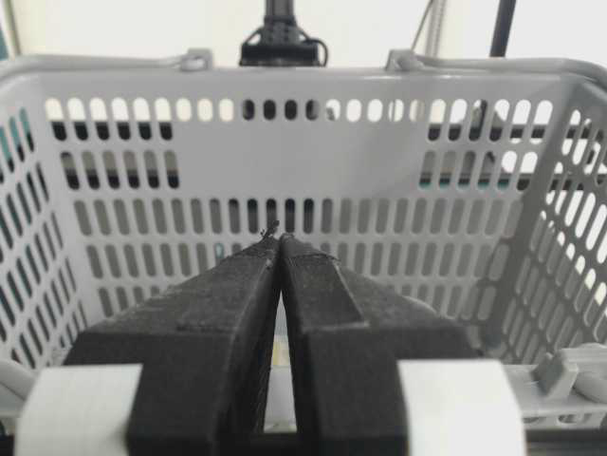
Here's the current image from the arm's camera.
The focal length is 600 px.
From the viewpoint of this photo, the spot at column 49, row 143 is 44.9 cm away.
Of the spot at column 444, row 84 and the basket located at column 379, row 190, the one nearer the lens is the spot at column 444, row 84.
In camera coordinates, the spot at column 338, row 151 has a depth of 47.5 cm.
In camera coordinates, the spot at column 203, row 41 has a depth of 105.5 cm.
In camera coordinates, the spot at column 72, row 319 has a depth of 50.4 cm.
The spot at column 581, row 85 and the spot at column 460, row 237 differ in depth, and the closer of them is the spot at column 581, row 85.
